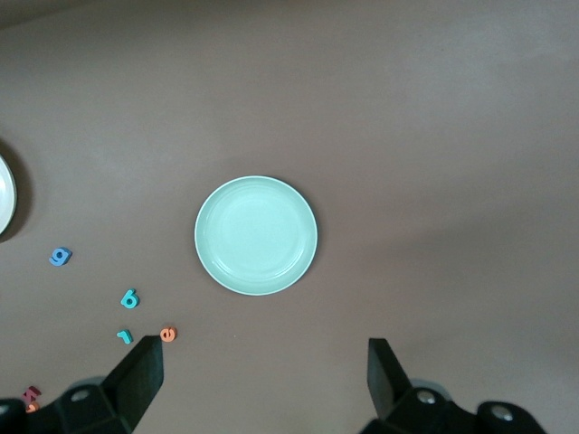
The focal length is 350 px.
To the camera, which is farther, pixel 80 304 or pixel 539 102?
pixel 80 304

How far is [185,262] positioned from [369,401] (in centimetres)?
42.1

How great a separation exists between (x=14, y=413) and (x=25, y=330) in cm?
67.4

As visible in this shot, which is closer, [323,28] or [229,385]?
[323,28]

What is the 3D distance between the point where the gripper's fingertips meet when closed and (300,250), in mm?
423

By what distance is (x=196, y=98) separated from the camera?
557 millimetres

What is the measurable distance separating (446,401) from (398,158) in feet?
1.672

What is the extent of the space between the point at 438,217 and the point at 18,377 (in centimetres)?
80.4

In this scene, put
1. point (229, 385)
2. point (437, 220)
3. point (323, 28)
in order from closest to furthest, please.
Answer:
point (323, 28) → point (437, 220) → point (229, 385)

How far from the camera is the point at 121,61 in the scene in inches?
21.57

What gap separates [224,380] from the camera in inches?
25.09

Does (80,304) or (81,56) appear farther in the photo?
(80,304)

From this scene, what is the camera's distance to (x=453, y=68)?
21.64 inches

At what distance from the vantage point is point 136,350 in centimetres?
13.2

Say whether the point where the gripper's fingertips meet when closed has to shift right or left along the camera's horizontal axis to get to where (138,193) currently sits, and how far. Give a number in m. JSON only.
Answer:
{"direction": "left", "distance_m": 0.244}

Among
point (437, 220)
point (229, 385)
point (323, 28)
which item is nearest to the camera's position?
point (323, 28)

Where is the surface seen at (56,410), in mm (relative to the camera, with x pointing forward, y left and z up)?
(100, 68, -55)

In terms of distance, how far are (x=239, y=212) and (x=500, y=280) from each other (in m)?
0.467

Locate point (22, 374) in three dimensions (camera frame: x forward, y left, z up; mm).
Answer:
(636, 493, -286)

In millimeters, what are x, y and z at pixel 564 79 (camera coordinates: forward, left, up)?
(552, -433, 222)

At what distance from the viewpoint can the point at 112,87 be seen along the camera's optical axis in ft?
1.819

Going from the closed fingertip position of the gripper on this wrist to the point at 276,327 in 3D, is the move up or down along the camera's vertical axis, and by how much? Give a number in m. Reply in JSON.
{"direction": "down", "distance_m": 0.134}

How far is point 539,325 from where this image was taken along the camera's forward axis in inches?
24.34

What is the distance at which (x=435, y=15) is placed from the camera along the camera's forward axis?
53.8 centimetres

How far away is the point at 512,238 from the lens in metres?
0.594

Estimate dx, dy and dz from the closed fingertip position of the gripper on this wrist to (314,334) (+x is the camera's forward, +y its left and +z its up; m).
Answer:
(0.458, -0.051, -0.146)

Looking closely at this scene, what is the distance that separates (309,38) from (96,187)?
0.424m
